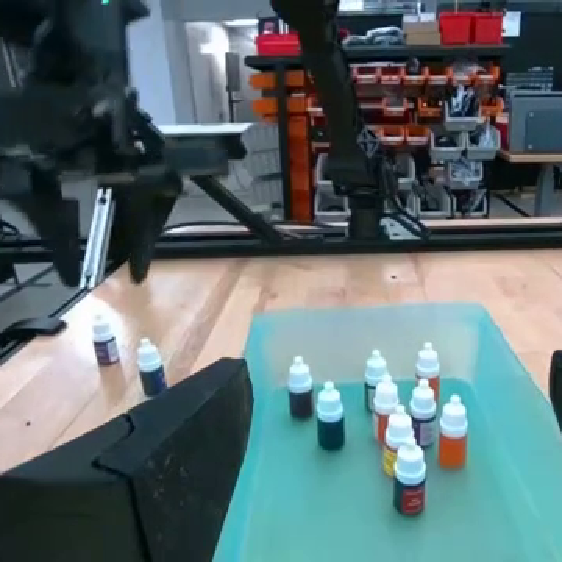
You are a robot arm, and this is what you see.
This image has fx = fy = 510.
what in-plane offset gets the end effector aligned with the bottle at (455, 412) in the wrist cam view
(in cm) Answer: Right: 5 centimeters, down: 13 centimeters
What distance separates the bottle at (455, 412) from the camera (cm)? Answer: 32 centimeters
